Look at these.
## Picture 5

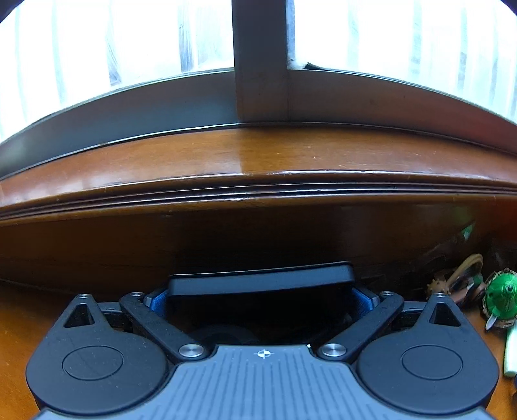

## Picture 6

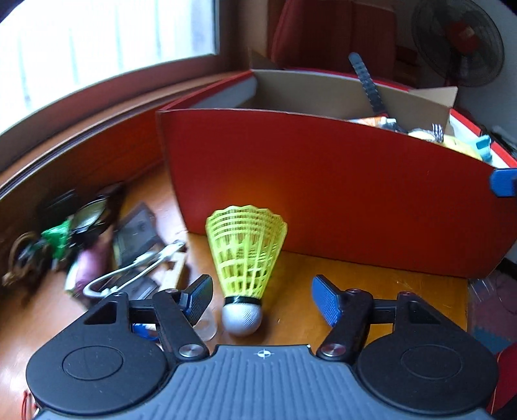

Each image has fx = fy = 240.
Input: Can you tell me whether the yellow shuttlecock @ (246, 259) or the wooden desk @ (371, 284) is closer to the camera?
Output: the yellow shuttlecock
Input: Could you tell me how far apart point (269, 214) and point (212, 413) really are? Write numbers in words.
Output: one hundred forty millimetres
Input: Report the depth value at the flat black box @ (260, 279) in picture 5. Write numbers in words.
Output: one hundred eight millimetres
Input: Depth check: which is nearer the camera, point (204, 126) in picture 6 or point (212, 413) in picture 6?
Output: point (212, 413) in picture 6
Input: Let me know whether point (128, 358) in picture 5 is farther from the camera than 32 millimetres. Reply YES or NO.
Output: YES
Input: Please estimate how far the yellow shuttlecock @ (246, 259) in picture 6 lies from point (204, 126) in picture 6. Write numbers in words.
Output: ninety-four millimetres
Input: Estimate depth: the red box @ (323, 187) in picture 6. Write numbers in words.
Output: one hundred sixty-two millimetres
